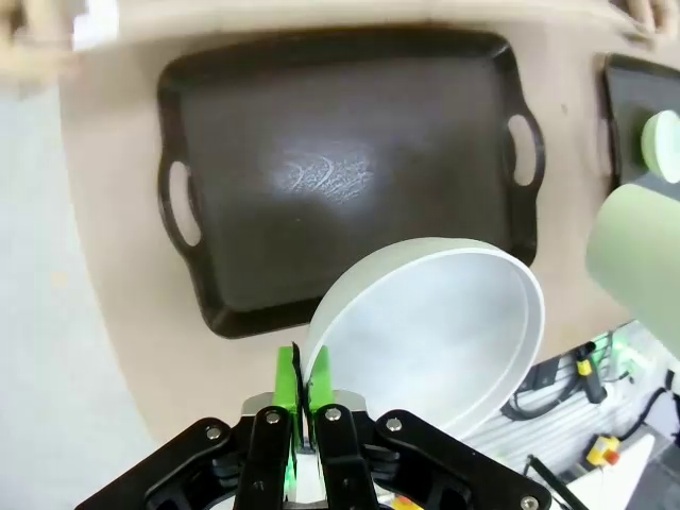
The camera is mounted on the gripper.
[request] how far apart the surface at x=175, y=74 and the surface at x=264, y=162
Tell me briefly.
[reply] The estimated distance from the surface at x=264, y=162 to the surface at x=175, y=74 is 128mm.
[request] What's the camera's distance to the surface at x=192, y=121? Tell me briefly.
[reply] The surface at x=192, y=121 has a depth from the camera of 352mm.
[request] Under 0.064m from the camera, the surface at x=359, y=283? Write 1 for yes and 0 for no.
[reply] 0
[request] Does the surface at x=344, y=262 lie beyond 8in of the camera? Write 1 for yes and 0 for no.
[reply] 1
